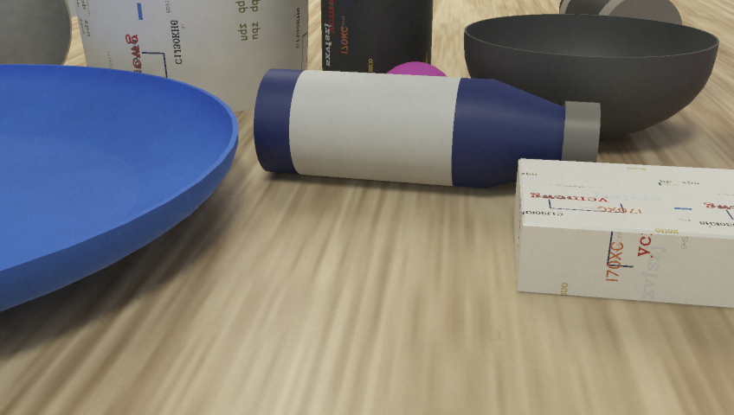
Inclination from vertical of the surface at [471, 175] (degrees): 31
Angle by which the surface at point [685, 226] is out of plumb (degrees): 90
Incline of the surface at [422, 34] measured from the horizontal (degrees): 90
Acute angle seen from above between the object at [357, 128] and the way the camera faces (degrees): 78
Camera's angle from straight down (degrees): 67
